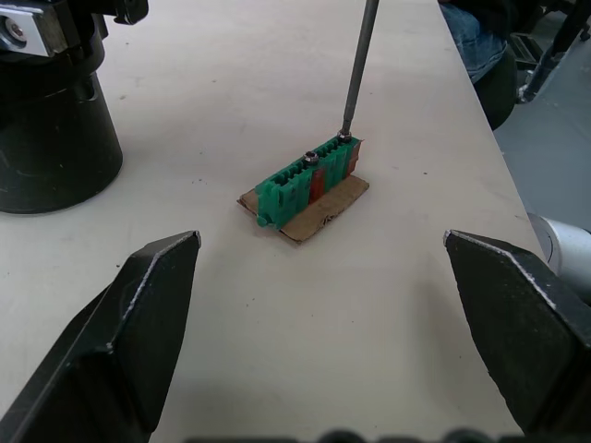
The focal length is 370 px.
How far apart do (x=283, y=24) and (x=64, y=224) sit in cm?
20.6

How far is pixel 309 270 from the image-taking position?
4.29 inches

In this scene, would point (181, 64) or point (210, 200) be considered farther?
point (181, 64)

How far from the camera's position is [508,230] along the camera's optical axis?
0.407ft

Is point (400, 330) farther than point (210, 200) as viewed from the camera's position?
No

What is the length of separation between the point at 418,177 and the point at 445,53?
0.137 m

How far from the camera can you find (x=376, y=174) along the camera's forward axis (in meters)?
0.143

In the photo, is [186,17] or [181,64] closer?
[181,64]

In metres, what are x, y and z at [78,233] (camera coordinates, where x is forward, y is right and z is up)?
(0.114, -0.067, -0.005)

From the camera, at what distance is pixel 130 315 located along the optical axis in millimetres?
62

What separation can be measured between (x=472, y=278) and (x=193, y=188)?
0.093m

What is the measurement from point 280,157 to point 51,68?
0.080 metres

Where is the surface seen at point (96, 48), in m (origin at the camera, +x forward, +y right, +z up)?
(0.104, -0.056, 0.048)

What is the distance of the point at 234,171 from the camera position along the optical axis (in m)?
0.139

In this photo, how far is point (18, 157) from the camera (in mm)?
101

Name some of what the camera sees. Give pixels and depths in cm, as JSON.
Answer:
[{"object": "green block", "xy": [308, 179], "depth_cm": 11.9}]

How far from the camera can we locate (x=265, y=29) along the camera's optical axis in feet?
0.811

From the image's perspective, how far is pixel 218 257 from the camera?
111 millimetres
